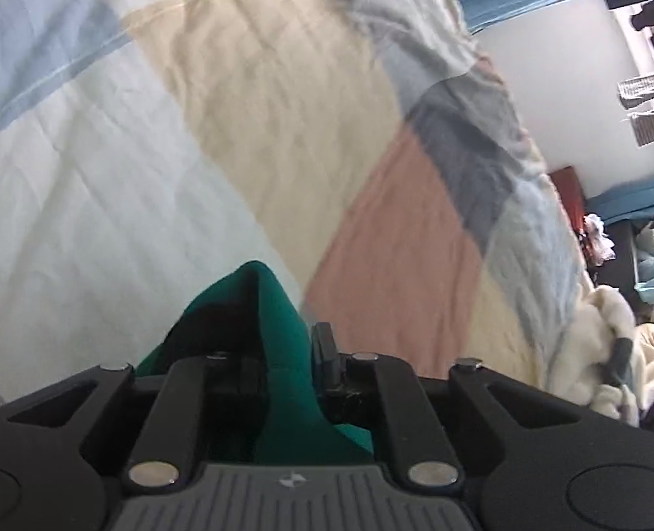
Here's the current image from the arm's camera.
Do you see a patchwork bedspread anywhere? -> Yes
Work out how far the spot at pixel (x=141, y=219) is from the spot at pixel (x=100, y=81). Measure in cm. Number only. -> 7.9
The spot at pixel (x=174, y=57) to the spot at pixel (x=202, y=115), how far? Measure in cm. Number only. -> 4.2
